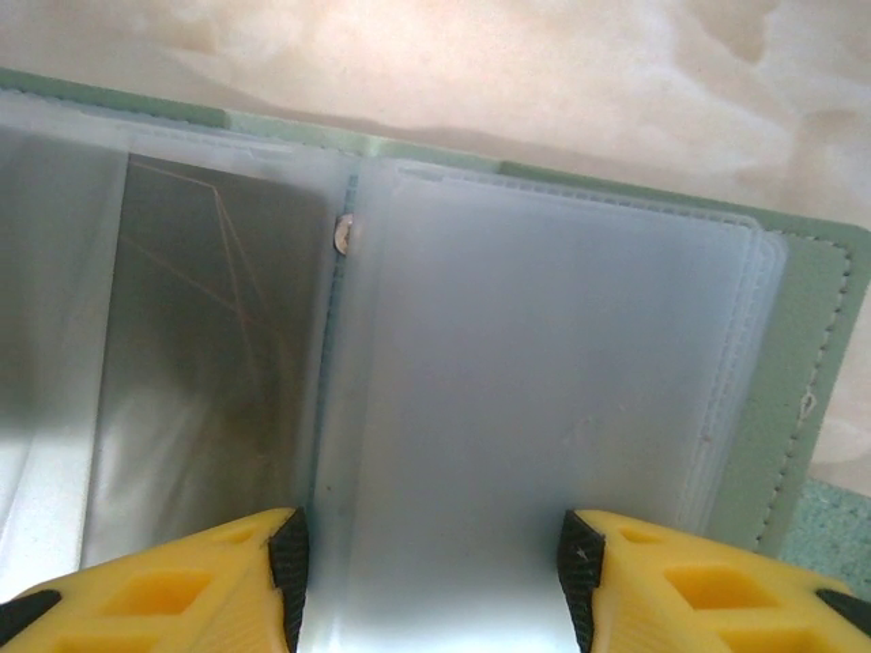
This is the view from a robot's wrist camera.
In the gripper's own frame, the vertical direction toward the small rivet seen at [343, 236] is up.
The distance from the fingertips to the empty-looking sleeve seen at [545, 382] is 1.3 in.
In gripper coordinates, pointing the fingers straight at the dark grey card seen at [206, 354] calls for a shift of 1.5 in to the left and 1.2 in up.
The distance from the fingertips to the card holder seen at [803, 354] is 2.7 in.
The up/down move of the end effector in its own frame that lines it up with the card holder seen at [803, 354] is 1.2 in up.
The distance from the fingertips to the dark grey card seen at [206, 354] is 2.0 in.
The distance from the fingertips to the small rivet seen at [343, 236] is 2.1 in.
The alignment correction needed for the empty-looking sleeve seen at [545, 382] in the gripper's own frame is 0.7 in to the right and 1.1 in up.
